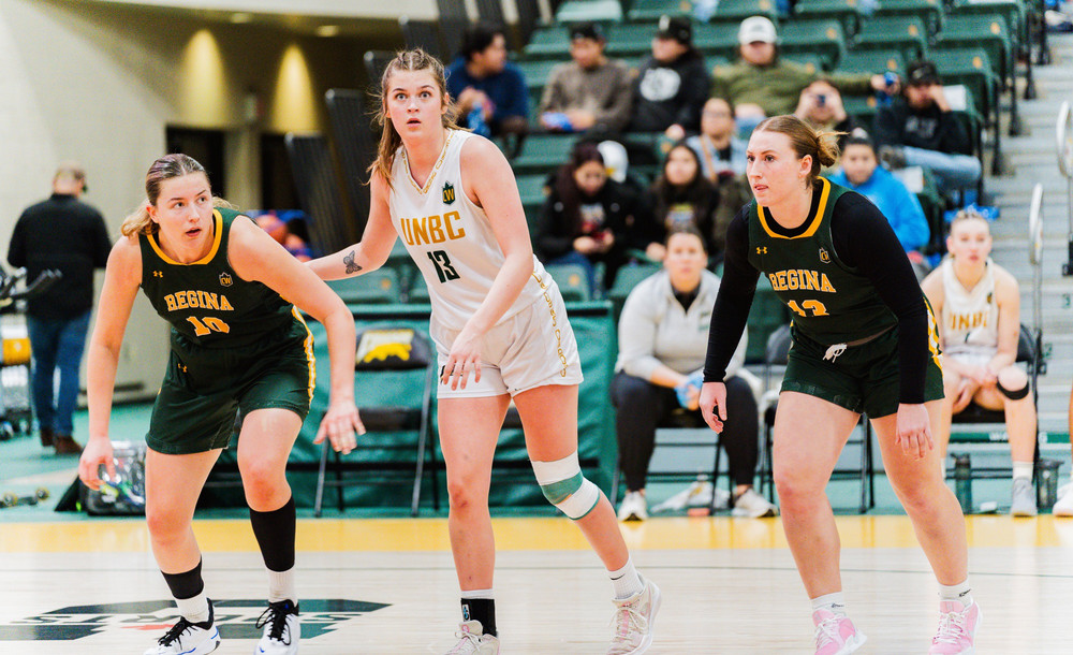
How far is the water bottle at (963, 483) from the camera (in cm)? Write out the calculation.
Edge pixels: (961, 453), (964, 514)
True span: about 29.4 cm
Apparent span = sqrt((964 - 961)^2 + (514 - 453)^2) = 61 px
Focal length: about 2530 px
Depth = focal length * true span / apparent span = 2530 * 29.4 / 61 = 1219.4 cm
